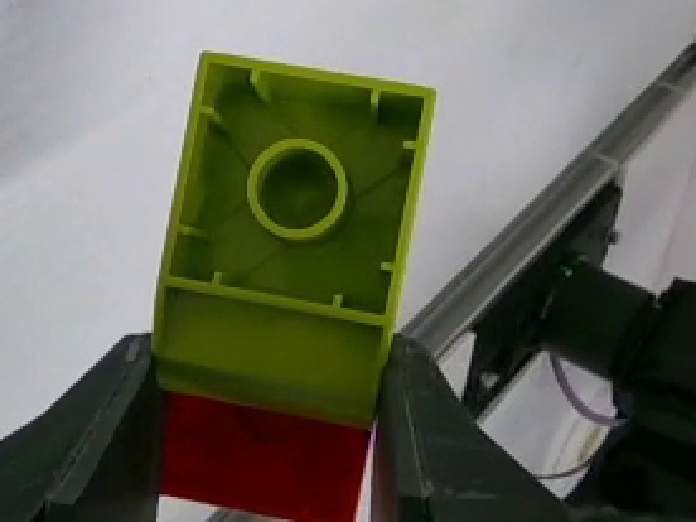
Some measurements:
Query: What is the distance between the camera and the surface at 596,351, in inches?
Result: 24.1 in
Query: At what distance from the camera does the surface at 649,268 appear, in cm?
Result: 89.8 cm
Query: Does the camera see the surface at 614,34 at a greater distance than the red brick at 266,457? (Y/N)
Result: Y
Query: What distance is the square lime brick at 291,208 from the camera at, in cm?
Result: 13.8 cm
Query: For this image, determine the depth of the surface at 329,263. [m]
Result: 0.136 m
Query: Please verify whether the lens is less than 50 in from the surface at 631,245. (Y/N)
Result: Y
